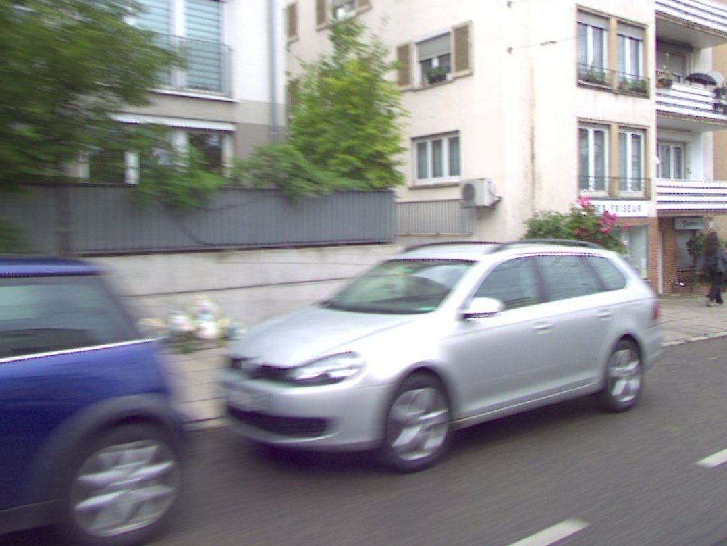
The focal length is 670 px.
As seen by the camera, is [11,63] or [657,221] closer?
[11,63]

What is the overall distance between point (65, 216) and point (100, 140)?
0.96 metres

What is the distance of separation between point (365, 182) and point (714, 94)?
600 inches

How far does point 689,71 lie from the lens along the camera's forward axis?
22477mm

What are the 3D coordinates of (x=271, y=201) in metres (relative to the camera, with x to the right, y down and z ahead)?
(-1.40, -1.04, 9.95)

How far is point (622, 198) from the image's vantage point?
18.2 m

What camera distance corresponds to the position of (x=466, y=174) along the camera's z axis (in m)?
18.1

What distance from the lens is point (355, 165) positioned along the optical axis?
11795mm

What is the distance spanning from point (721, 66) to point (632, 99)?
34.7 feet

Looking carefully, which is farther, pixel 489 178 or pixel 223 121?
pixel 489 178

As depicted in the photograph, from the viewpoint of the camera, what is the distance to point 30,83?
6.86 metres

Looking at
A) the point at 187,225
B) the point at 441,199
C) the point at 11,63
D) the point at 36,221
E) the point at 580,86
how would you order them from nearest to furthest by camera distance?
1. the point at 11,63
2. the point at 36,221
3. the point at 187,225
4. the point at 580,86
5. the point at 441,199

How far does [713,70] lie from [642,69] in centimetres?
395

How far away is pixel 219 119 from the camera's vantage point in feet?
42.3

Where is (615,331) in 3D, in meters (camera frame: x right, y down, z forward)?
(2.16, 0.47, 5.98)

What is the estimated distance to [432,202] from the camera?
19.0 metres

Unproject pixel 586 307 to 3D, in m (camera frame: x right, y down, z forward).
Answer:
(1.84, 0.26, 5.73)

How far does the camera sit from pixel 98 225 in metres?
8.27

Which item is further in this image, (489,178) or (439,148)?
(439,148)

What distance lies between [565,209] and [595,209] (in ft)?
6.64

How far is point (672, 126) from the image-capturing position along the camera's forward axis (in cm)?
2163

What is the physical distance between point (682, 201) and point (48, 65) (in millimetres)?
18475

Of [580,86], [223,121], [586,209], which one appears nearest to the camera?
[223,121]
